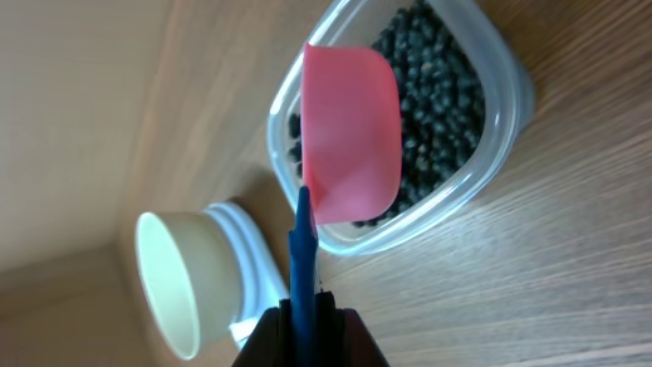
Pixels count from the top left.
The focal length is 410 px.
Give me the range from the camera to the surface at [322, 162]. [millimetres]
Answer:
132 millimetres
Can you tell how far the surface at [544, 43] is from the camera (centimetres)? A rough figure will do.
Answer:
21 centimetres
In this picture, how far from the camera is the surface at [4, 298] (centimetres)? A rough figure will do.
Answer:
98 centimetres
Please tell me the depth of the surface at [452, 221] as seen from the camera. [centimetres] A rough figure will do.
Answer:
27 centimetres
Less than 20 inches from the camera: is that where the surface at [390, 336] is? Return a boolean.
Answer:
True
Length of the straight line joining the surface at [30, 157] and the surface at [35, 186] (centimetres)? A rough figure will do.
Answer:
10 centimetres
